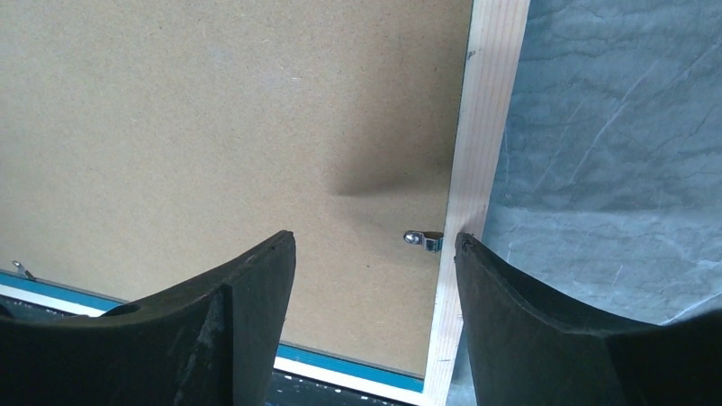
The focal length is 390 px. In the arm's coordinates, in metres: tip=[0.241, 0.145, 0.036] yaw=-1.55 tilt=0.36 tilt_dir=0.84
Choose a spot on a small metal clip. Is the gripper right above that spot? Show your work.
Small metal clip: pixel (417, 238)
Spot straight below the gripper: (390, 203)
Error right in the image ≈ 0.013 m
Error up in the image ≈ -0.016 m
Image right, in the arm's axes = (cos(yaw), sin(yaw)) = (cos(-1.55), sin(-1.55)) = (0.021, -1.000)
Image up, in the arm's axes = (-sin(yaw), cos(yaw)) = (1.000, 0.021)
Move = error right × image right + error up × image up = 0.013 × (0.021, -1.000) + (-0.016) × (1.000, 0.021) = (-0.016, -0.013) m
Target = tip + move = (0.241, 0.145) + (-0.016, -0.013) = (0.225, 0.132) m
Distance to move = √((-0.016)² + (-0.013)²) = 0.021 m
Lined up (within 0.02 m)? 0.021 ≥ 0.02, so no
